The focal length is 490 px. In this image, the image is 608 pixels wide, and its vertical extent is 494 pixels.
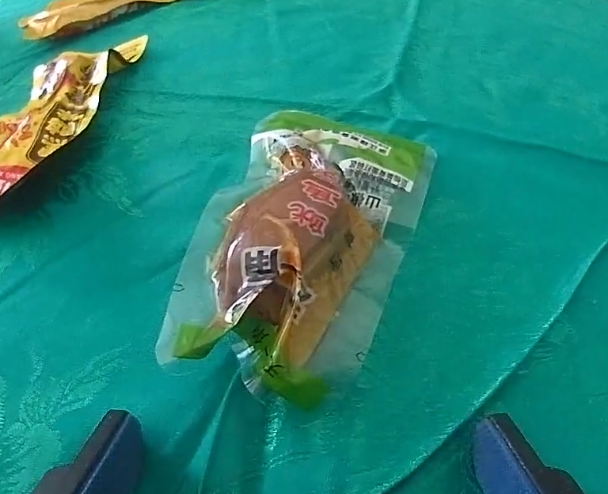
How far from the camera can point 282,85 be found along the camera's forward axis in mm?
233

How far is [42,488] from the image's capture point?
0.244ft

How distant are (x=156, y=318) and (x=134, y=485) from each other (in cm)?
5.2

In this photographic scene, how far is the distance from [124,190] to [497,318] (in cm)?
14.1

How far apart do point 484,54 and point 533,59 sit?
0.03 m

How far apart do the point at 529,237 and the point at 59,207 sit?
0.581ft

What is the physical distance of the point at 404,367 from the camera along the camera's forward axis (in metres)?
0.13

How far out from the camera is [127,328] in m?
0.14

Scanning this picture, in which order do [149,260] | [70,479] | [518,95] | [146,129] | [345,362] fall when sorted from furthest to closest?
[518,95], [146,129], [149,260], [345,362], [70,479]

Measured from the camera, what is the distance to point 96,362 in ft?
0.42

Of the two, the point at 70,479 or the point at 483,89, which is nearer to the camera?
the point at 70,479

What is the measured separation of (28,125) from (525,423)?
0.732 feet

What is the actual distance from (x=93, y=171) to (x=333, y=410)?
140 millimetres

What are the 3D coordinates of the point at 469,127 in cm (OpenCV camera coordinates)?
(7.4, -5.5, 20.8)

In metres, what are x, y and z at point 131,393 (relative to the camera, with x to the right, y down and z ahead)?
(-0.047, 0.039, 0.122)

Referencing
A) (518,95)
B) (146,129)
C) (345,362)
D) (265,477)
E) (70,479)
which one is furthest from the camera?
(518,95)

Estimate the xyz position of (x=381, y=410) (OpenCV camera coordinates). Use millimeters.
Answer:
(20, 42, 119)

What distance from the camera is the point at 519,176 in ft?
0.60

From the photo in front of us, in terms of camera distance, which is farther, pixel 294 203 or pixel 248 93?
pixel 248 93

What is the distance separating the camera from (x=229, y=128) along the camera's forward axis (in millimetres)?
206

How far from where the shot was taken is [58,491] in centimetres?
7.4

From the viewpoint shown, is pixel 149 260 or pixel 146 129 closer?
pixel 149 260

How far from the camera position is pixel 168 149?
198 millimetres
